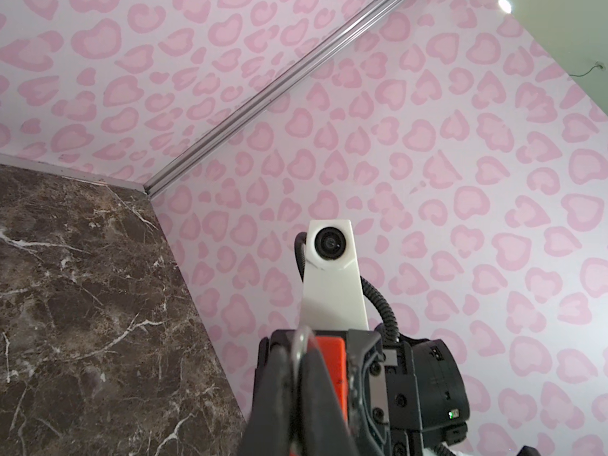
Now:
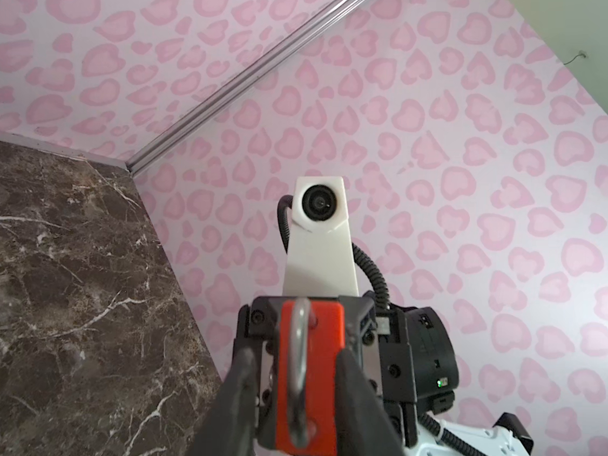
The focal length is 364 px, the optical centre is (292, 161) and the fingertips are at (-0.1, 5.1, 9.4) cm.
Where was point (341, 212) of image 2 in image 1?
[350, 252]
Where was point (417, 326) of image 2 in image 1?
[427, 358]
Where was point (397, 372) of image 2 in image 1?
[404, 402]
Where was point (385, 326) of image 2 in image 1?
[392, 358]
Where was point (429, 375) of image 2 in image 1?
[440, 406]
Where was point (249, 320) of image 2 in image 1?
[269, 351]
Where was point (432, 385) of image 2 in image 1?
[443, 416]
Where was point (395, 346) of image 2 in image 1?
[402, 377]
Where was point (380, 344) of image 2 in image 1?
[387, 374]
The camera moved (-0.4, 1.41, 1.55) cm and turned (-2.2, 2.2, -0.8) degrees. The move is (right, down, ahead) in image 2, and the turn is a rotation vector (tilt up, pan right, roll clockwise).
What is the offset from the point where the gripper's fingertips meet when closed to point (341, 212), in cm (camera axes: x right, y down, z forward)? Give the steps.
Same point in image 1: (350, 252)
Lens distortion: small, but non-square pixels can throw off triangulation
Depth: about 23.1 cm
Right of the camera = (x - centre x) * depth / focal length = (341 - 292) * 23.1 / 364 = 3.1 cm
Down from the camera = (y - centre y) * depth / focal length = (212 - 161) * 23.1 / 364 = 3.2 cm
From the fingertips = (right, down, depth) - fingertips = (3.1, 3.2, 23.1) - (-0.1, 5.1, 9.4) = (3.2, -1.9, 13.7) cm
Between the fingers? no
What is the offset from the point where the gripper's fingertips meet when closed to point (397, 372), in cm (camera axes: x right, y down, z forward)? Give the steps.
Same point in image 1: (404, 402)
Lens distortion: small
Corrected for the turn = (404, 402) rotated by (2.2, -2.2, 0.8) degrees = (383, 381)
Parallax in x = 383 - 397 = -14 px
Pixels from centre = 383 - 292 = 91 px
Depth = (focal length * move right - pixels from centre * move ahead) / parallax = (364 * (-0.4) - 91 * 1.55) / (-14) = (-145.6 - 141.05) / (-14) = -286.65 / (-14) = 20.5 cm
Right of the camera: about 6.0 cm
Down from the camera: about 11.2 cm
From the fingertips = (right, down, depth) - fingertips = (6.0, 11.2, 20.5) - (-0.1, 5.1, 9.4) = (6.1, 6.1, 11.1) cm
Between the fingers? no
